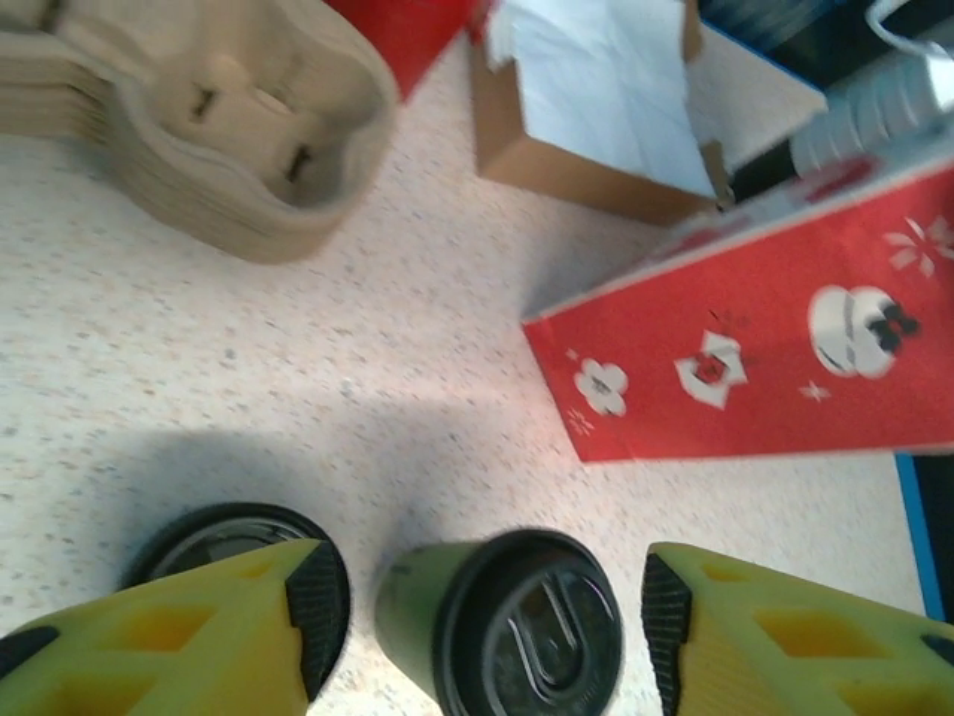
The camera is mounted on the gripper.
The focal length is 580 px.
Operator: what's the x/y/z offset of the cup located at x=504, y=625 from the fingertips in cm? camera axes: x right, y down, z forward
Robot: (0.9, 6.4, 11.9)
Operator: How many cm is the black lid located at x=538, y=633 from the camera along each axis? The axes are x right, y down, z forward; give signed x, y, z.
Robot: (2.4, 10.6, 22.2)
